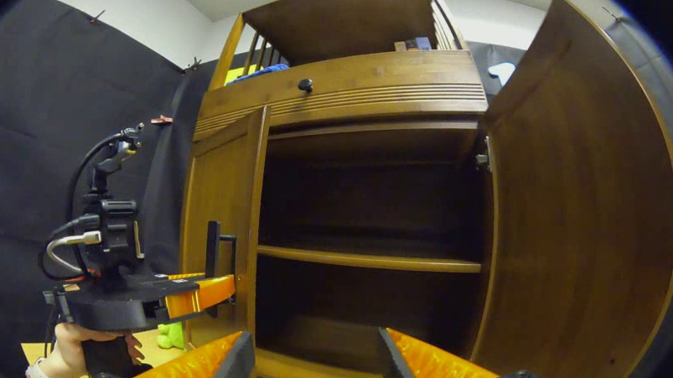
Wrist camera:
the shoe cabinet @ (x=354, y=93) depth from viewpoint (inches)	16.2
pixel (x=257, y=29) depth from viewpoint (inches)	30.0
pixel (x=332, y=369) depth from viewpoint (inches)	16.0
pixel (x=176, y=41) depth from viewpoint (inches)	60.7
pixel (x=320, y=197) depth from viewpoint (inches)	30.0
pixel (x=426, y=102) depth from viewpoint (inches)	14.5
